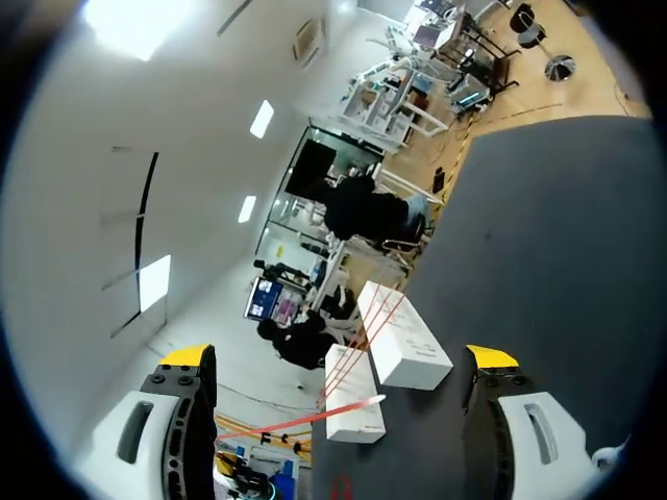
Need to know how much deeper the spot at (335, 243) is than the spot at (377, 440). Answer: Roughly 1.73 m.
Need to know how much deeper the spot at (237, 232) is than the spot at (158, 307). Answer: Roughly 2.31 m.
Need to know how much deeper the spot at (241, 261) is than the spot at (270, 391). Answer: Roughly 3.08 m.
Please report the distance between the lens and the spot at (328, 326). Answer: Roughly 2.16 m.
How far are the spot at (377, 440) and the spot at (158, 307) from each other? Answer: I get 3.18 m.
